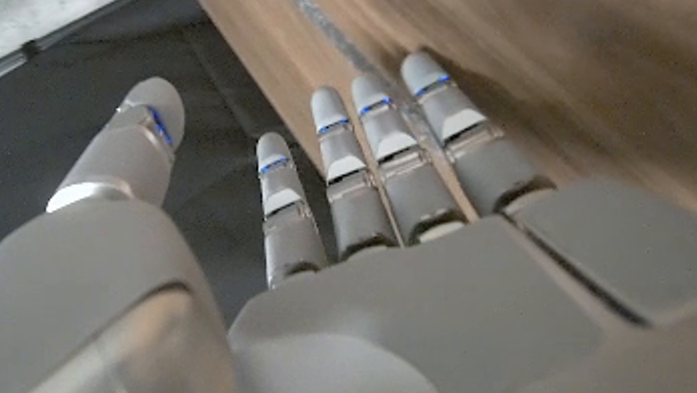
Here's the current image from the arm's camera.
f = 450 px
30 centimetres: is point [35, 117] farther than that from the camera? Write 1 for yes and 0 for no. 1
Using depth, how far is point [35, 117] from point [311, 47]? Round it. Spell it out. forty-nine centimetres
depth of point [565, 323]
Round it. Spell it out. six centimetres
Guess how far point [311, 47] is from the lens. Round it. Spell it out. thirty-one centimetres
